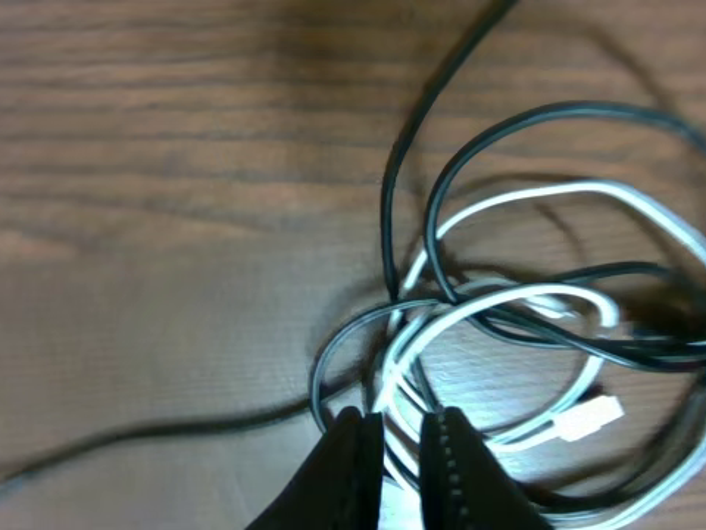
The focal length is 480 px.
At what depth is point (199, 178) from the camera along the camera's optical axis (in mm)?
198

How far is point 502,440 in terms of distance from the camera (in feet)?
0.697

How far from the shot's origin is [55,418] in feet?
0.721

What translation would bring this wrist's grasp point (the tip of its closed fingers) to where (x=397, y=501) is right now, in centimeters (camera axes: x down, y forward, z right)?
(7.5, 12.4, 1.2)

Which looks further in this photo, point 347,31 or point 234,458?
point 234,458

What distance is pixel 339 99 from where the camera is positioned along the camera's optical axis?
0.190 meters

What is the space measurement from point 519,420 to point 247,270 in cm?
13.8

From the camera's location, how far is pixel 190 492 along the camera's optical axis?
0.224m

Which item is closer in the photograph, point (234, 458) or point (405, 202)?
point (405, 202)

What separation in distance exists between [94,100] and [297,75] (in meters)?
0.079

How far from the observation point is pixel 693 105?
0.183 meters

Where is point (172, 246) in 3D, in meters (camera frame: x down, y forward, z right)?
(-0.008, 0.204, -0.073)

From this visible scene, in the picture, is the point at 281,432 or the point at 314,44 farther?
the point at 281,432

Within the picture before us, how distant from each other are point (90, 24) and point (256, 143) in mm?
74

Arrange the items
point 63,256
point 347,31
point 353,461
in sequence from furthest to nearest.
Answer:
point 63,256 → point 347,31 → point 353,461

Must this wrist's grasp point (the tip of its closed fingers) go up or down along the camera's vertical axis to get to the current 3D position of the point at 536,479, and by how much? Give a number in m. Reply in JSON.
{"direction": "down", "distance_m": 0.067}

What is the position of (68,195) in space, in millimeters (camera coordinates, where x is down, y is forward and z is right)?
(-28, 202, -113)

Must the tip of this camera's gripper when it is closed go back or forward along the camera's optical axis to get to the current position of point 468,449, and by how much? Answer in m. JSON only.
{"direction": "back", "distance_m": 0.022}

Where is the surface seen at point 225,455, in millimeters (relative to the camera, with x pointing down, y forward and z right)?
(85, 220, -56)

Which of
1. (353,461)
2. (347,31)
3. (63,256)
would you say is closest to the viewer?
(353,461)

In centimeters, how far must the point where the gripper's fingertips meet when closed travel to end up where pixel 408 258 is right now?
11.2

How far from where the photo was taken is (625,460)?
21.2cm

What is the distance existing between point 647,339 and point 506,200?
3.47 inches

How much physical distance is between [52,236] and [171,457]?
107 mm

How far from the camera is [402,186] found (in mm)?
195

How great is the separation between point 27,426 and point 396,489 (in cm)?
16.4

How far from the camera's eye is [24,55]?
193 mm
